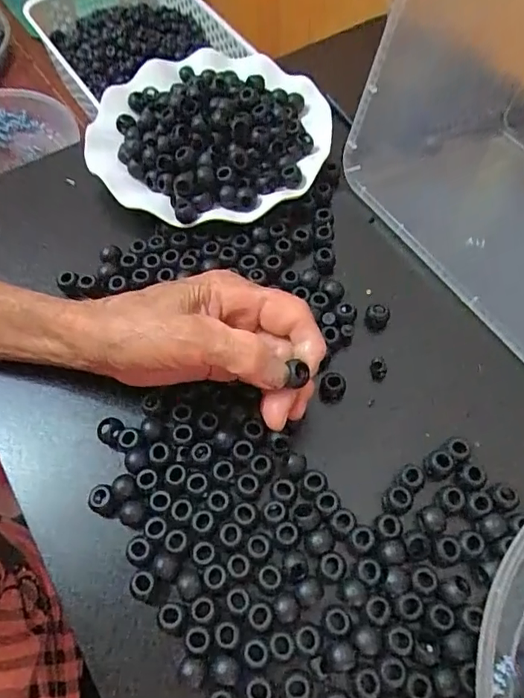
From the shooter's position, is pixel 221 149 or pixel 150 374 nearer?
pixel 150 374

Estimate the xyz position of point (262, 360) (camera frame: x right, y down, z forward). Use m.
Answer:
(0.000, 0.006, 0.262)

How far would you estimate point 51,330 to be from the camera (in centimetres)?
28.9

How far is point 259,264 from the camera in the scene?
36.7 cm

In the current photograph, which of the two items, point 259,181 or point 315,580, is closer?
point 315,580

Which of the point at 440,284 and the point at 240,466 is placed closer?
the point at 240,466

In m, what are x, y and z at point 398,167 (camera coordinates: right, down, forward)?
(0.104, -0.139, 0.404)

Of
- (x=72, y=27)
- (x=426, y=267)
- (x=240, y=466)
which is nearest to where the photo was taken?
(x=240, y=466)

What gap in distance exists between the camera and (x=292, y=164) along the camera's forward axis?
1.266ft

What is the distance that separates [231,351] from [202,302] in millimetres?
36

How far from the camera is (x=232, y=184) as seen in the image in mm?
371

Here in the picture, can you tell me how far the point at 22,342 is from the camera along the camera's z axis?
30.4 cm

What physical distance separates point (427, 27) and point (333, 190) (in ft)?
0.38

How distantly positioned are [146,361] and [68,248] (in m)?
0.28

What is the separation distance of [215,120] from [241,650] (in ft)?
1.17

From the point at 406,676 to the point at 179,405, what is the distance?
0.18m

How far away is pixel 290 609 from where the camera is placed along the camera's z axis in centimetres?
26.8

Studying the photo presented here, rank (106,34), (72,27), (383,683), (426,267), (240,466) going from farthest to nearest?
(72,27), (106,34), (426,267), (240,466), (383,683)

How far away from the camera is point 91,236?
461 millimetres

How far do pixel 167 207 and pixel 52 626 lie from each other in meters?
0.31

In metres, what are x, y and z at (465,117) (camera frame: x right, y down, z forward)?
(0.158, -0.180, 0.410)

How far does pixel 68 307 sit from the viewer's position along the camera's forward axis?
11.31 inches

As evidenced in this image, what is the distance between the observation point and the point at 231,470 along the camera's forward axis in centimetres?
30.1
